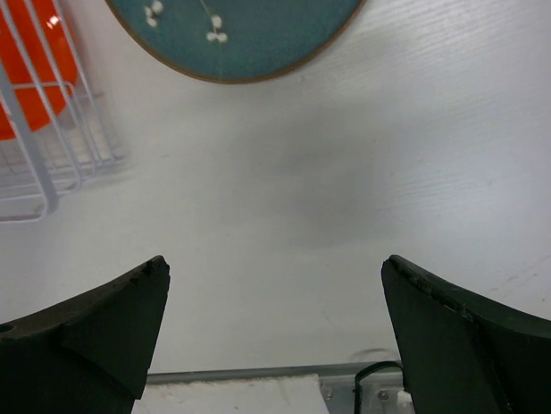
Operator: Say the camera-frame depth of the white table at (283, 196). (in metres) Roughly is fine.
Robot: about 0.32 metres
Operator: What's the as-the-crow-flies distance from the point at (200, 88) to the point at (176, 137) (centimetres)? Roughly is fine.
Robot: about 5 centimetres
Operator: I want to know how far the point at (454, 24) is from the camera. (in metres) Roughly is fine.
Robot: about 0.24 metres
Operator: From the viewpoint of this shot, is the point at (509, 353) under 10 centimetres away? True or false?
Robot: true
